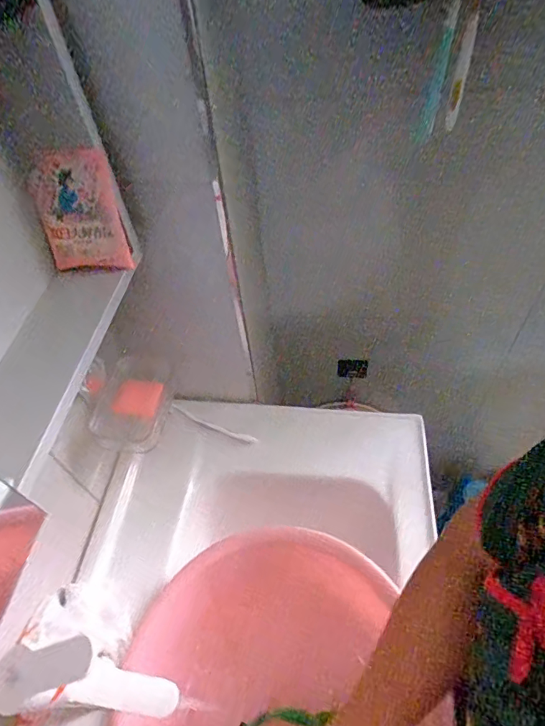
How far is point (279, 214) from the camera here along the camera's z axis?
1.453 ft

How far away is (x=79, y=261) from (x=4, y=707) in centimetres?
40.6

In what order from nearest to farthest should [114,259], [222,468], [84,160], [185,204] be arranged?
[84,160]
[114,259]
[185,204]
[222,468]

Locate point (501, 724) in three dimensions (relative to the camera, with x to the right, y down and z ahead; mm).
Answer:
(135, 214, 260)

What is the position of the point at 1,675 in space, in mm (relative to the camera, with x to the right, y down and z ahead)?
(-240, 277, 389)

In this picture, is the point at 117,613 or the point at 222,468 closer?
the point at 117,613

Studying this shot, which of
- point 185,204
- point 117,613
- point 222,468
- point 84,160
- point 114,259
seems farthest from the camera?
point 222,468

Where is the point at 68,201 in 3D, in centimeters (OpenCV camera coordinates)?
(-19.5, -15.5, 41.9)

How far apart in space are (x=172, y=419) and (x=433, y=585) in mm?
475

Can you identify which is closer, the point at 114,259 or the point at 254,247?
the point at 114,259

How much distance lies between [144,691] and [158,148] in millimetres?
551

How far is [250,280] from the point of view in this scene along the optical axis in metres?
0.56

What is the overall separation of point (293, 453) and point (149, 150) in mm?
476

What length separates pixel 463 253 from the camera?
412 millimetres

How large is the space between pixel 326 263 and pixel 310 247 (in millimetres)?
28

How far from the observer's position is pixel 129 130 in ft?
1.49

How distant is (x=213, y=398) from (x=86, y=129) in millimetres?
460

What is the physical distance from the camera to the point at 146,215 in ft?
1.76

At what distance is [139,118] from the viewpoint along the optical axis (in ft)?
1.43

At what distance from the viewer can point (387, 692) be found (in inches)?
15.37

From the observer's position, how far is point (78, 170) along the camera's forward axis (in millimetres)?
400

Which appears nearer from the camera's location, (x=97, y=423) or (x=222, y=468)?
(x=97, y=423)

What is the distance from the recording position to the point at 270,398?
0.74 metres
